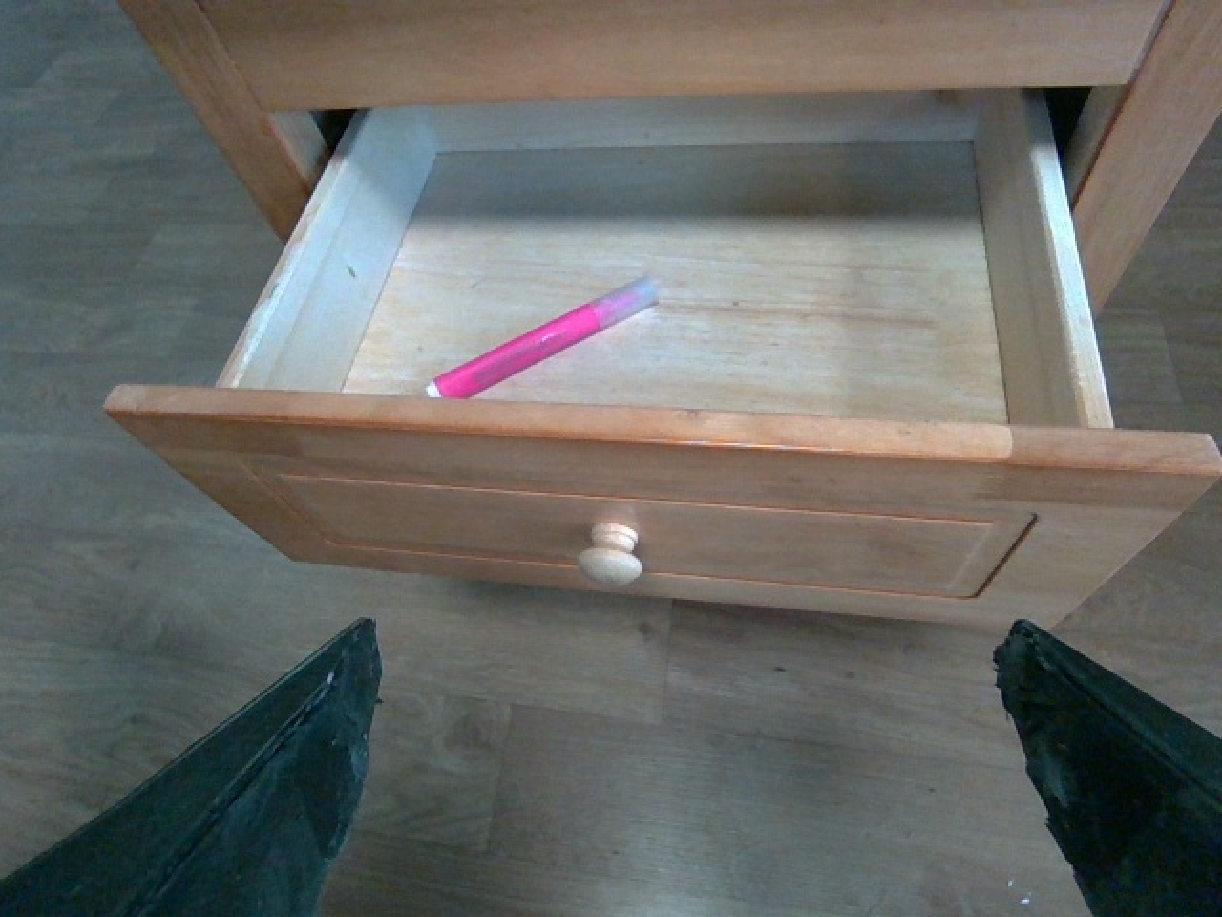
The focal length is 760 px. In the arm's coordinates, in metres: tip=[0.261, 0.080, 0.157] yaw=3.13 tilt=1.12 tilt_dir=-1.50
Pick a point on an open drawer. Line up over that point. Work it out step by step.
Open drawer: pixel (821, 526)
Where the gripper would land: (739, 912)
Offset right in the image ≈ 0.043 m
Offset up in the image ≈ 0.097 m
Image right, in the arm's axes = (cos(yaw), sin(yaw)) = (cos(3.13), sin(3.13)) = (-1.000, 0.012)
Image up, in the arm's axes = (-sin(yaw), cos(yaw)) = (-0.012, -1.000)
Move = offset right × image right + offset up × image up = 0.043 × (-1.000, 0.012) + 0.097 × (-0.012, -1.000) = (-0.044, -0.096) m
Goal = tip + move = (0.261, 0.080) + (-0.044, -0.096) = (0.217, -0.016) m
Length of the move = √((-0.044)² + (-0.096)²) = 0.106 m
Lined up to begin with (within 0.02 m)? 0.106 ≥ 0.02, so no
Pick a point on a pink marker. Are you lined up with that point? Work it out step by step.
Pink marker: pixel (545, 342)
Where the gripper would land: (739, 912)
Offset right in the image ≈ -0.074 m
Offset up in the image ≈ 0.229 m
Image right, in the arm's axes = (cos(yaw), sin(yaw)) = (cos(3.13), sin(3.13)) = (-1.000, 0.012)
Image up, in the arm's axes = (-sin(yaw), cos(yaw)) = (-0.012, -1.000)
Move = offset right × image right + offset up × image up = -0.074 × (-1.000, 0.012) + 0.229 × (-0.012, -1.000) = (0.071, -0.230) m
Goal = tip + move = (0.261, 0.080) + (0.071, -0.230) = (0.332, -0.150) m
Length of the move = √(0.071² + (-0.230)²) = 0.241 m
Lined up (within 0.02 m)? 0.241 ≥ 0.02, so no
